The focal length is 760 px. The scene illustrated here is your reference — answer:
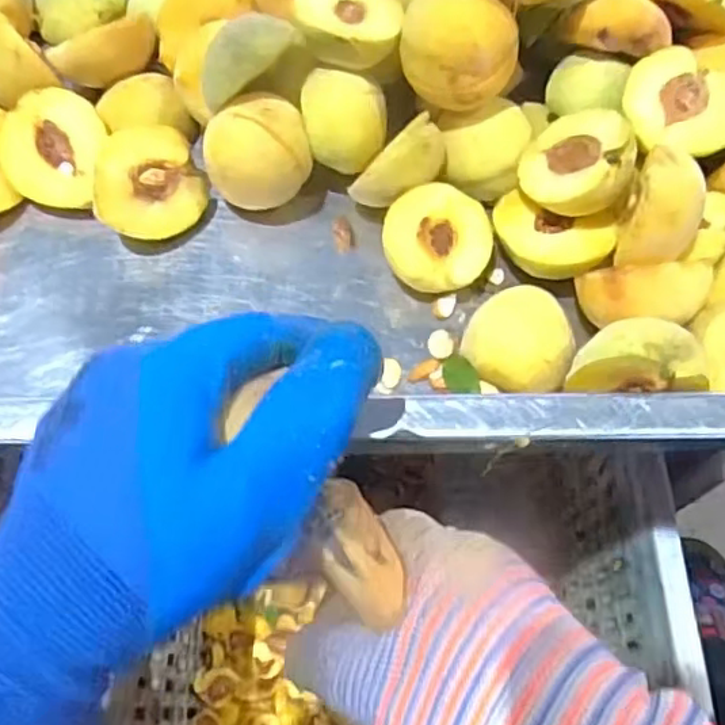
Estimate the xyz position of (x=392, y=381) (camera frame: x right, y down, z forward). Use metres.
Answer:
(0.015, 0.009, 0.373)

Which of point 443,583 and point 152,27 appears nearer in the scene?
point 443,583

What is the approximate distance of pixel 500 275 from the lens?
0.403 metres

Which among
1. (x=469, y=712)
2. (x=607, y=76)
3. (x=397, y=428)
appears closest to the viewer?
(x=469, y=712)

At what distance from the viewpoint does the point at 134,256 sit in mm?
410

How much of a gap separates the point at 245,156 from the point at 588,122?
172 millimetres

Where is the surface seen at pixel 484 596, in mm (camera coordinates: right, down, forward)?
(36, 68, 221)

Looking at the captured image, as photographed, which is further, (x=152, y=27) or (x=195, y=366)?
(x=152, y=27)

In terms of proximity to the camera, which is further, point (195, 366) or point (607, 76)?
point (607, 76)

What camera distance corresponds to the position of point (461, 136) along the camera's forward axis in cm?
41.8

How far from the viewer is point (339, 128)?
1.283 ft

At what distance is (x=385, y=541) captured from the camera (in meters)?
0.239

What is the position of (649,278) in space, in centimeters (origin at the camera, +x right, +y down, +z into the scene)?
(13.2, -3.8, 34.3)

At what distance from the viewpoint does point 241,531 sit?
19.6cm

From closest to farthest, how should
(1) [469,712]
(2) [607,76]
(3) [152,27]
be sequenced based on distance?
(1) [469,712] → (2) [607,76] → (3) [152,27]

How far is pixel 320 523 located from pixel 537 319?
18.0 cm

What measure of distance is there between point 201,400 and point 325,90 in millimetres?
237

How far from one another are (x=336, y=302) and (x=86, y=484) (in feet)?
0.713

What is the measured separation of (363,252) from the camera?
1.348 ft

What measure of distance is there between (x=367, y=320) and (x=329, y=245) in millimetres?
51

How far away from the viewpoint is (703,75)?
0.371m

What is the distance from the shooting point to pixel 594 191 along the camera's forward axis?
35.8 cm
